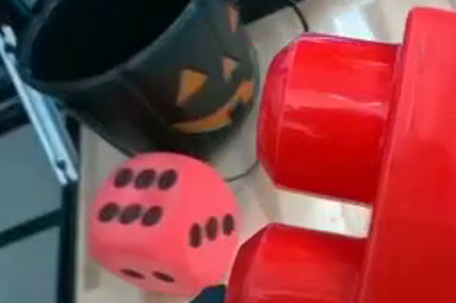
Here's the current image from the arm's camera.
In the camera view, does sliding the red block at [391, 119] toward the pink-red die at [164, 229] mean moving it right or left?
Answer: left
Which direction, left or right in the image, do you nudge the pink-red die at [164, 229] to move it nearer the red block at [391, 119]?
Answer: right
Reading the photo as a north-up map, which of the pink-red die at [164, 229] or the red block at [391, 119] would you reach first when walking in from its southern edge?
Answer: the pink-red die
